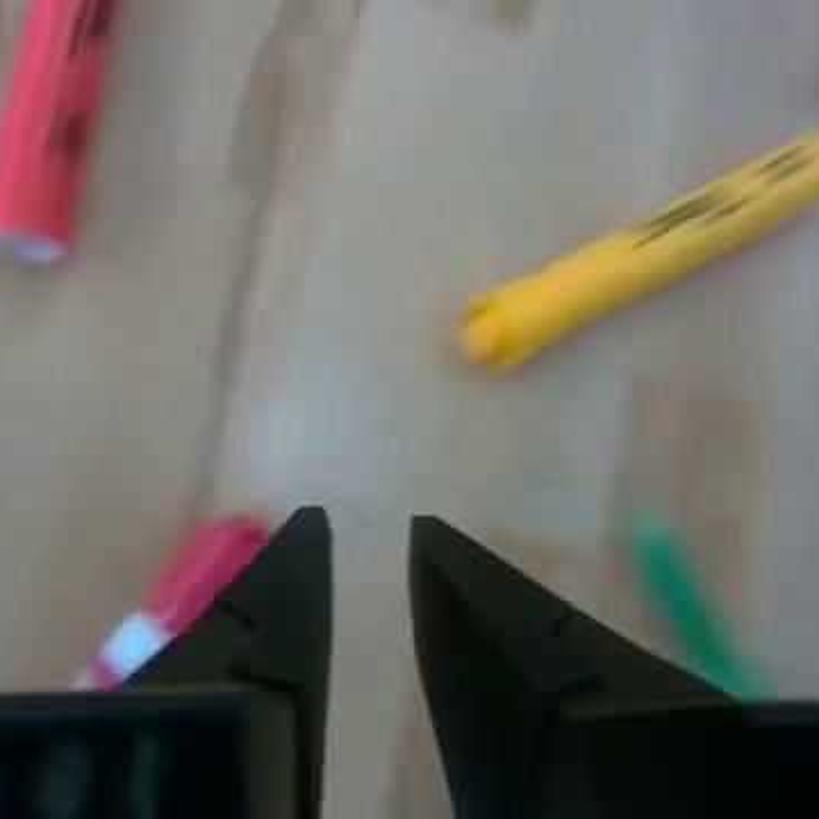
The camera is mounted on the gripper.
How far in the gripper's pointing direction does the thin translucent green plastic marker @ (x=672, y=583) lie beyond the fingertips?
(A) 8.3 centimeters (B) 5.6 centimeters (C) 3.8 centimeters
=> (B)
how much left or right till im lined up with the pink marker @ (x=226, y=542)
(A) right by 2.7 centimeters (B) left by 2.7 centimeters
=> (B)
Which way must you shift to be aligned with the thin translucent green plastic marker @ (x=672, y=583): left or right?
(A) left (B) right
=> (B)
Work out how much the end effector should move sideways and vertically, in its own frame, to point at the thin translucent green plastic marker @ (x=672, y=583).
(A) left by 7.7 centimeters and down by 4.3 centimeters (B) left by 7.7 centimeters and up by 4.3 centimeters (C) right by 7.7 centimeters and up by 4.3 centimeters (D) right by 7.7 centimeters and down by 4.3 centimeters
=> (D)
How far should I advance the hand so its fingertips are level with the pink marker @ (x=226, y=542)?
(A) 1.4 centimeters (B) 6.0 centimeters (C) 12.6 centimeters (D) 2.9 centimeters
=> (D)
